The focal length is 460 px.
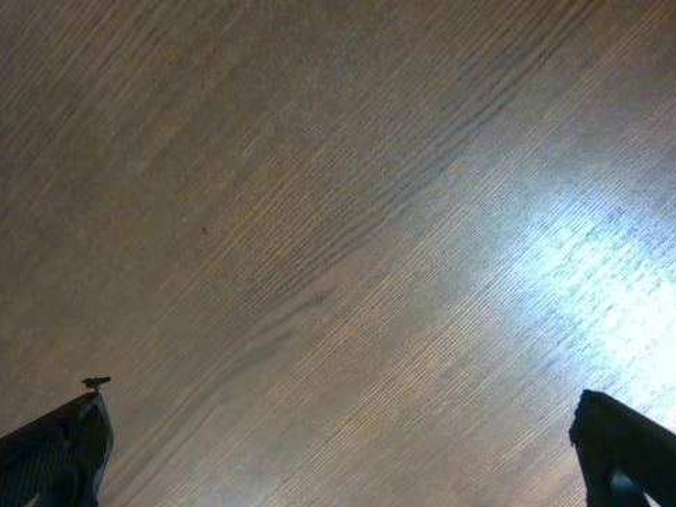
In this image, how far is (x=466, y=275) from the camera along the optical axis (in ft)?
0.975

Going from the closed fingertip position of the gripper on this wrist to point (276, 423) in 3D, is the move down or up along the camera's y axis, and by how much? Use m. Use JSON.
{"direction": "down", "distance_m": 0.081}

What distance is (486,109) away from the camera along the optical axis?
274 millimetres

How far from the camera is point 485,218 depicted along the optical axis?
28.9 cm

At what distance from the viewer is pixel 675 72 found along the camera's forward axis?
0.914ft

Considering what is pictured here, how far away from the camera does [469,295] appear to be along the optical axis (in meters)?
0.301

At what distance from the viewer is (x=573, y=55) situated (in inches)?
10.66

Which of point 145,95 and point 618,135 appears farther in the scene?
point 618,135

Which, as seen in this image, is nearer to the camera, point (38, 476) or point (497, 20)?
point (38, 476)

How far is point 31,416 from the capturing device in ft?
0.966

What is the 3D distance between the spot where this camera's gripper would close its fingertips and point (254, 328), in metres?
0.206

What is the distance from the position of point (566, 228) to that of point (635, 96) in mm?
89

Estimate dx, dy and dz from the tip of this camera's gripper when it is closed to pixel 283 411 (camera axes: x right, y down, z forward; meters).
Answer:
(-0.035, 0.073, 0.214)

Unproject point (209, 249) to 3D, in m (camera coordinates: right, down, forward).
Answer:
(-0.079, -0.002, 0.279)

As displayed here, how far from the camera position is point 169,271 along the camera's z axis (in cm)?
28.0

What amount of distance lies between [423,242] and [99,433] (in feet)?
0.743

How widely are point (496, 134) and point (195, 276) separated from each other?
0.670 ft

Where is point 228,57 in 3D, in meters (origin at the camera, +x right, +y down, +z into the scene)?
(-0.062, -0.111, 0.255)

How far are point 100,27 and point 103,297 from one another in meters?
0.156

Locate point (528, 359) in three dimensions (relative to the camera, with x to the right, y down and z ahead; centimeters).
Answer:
(13.1, 7.3, 31.5)

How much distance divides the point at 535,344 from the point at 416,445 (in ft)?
0.359

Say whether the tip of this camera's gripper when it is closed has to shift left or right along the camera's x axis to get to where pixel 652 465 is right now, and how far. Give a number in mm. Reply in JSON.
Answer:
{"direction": "right", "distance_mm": 50}

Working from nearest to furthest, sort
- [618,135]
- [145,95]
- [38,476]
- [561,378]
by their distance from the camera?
[38,476]
[145,95]
[618,135]
[561,378]

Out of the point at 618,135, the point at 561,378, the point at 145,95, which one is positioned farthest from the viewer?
the point at 561,378

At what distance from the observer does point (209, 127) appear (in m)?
0.263

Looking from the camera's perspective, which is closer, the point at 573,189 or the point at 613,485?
the point at 613,485
